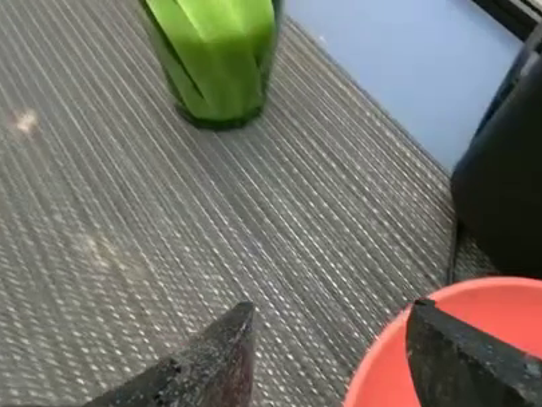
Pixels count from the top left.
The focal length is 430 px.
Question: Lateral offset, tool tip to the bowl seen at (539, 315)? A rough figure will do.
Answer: Right by 93 millimeters.

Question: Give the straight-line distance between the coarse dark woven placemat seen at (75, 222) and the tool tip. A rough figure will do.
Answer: 197 millimeters.

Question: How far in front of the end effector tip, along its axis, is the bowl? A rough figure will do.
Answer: 59 millimeters.

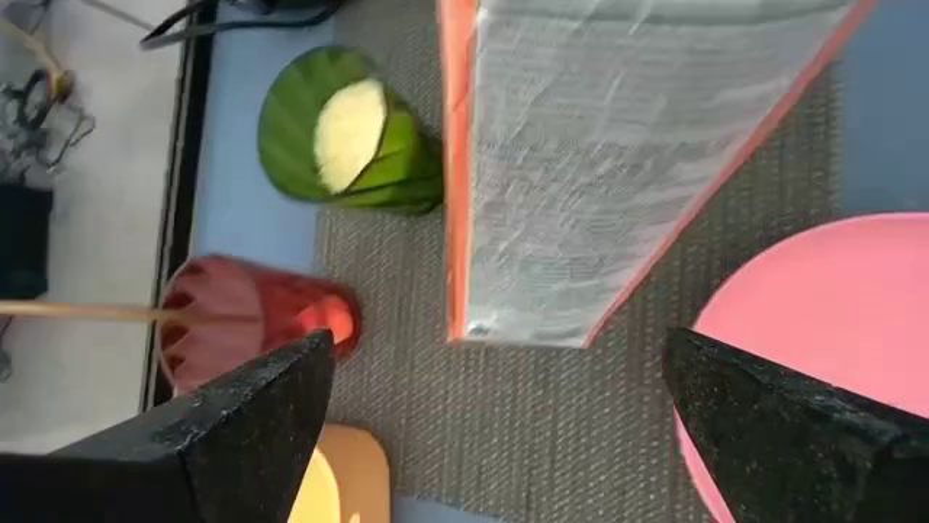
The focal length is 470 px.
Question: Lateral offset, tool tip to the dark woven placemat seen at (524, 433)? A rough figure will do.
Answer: Right by 27 millimeters.

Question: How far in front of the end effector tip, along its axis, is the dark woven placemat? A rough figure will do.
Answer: 158 millimeters.

